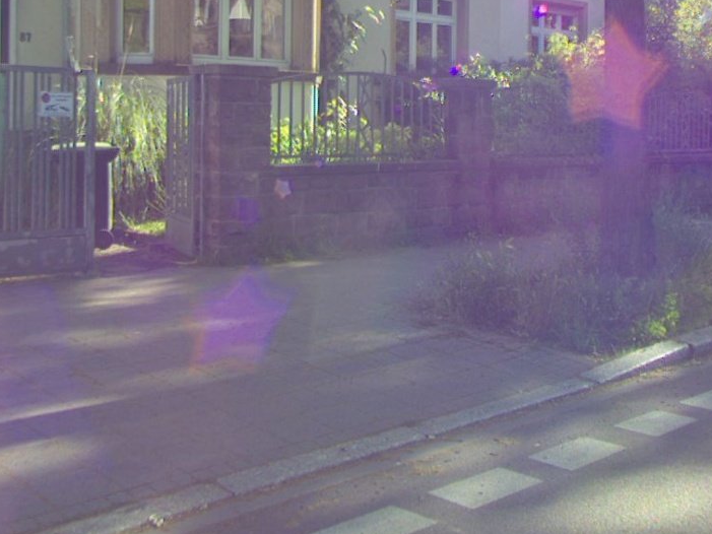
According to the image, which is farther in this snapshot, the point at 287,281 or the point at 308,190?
the point at 308,190

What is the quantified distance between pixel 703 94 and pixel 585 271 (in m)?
9.79

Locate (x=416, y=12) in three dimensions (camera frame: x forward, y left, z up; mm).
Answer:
(18094, -1115, 4473)

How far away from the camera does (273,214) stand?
9641 mm

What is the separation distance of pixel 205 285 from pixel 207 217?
1.48m

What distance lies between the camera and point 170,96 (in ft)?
33.0

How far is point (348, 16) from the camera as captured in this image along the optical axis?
16.2m

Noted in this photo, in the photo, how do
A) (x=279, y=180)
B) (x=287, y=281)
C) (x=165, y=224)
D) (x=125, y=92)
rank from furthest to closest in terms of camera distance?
(x=125, y=92)
(x=165, y=224)
(x=279, y=180)
(x=287, y=281)

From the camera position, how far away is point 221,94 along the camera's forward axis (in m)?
9.14

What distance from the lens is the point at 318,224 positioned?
32.8ft

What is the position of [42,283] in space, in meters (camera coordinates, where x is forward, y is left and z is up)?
(7.92, 2.44, -0.12)

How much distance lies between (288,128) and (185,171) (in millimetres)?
4818

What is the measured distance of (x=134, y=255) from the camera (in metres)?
9.80

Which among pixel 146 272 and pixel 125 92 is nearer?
pixel 146 272

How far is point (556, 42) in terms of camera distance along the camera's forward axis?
1881 cm

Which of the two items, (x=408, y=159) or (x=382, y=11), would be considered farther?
(x=382, y=11)

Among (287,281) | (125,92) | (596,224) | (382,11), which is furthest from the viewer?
(382,11)

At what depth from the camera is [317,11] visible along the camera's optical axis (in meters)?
15.0

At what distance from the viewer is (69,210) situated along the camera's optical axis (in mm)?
8416

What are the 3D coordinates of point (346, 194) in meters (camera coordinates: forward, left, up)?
(10.25, 0.09, 0.71)

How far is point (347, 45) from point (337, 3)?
822 mm

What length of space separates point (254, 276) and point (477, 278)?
191cm

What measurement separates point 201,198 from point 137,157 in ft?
9.31
